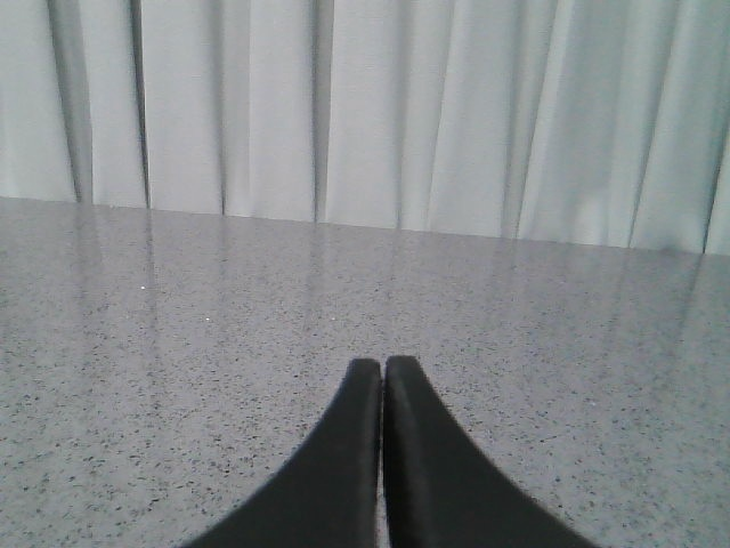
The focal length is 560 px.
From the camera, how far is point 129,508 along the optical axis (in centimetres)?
26.7

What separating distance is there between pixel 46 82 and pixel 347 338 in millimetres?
605

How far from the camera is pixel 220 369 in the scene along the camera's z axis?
1.282ft

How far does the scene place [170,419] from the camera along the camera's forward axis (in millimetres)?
333

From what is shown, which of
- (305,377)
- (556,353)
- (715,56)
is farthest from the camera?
(715,56)

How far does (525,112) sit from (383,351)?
1.437ft

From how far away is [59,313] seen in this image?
0.46 meters

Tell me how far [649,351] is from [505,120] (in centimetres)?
36.7

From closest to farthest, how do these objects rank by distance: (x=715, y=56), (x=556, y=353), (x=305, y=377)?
(x=305, y=377) < (x=556, y=353) < (x=715, y=56)

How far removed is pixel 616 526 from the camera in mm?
269

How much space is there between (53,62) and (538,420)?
2.490ft

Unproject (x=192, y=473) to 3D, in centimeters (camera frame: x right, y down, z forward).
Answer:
(-8.0, 11.5, 29.1)

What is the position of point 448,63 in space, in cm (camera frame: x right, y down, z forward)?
(12.2, -22.7, 69.3)

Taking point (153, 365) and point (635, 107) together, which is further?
point (635, 107)

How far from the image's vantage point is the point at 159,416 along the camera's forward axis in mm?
335

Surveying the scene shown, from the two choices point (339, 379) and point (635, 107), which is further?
point (635, 107)

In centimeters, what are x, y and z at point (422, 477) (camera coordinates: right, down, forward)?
(1.0, 3.0, 7.4)

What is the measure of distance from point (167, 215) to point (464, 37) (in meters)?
0.45

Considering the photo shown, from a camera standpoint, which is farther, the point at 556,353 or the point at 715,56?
the point at 715,56

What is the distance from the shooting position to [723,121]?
0.69 metres

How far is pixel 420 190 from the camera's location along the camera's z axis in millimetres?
761

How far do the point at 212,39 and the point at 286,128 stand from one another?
0.15m

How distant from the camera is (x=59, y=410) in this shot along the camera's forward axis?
1.107 feet
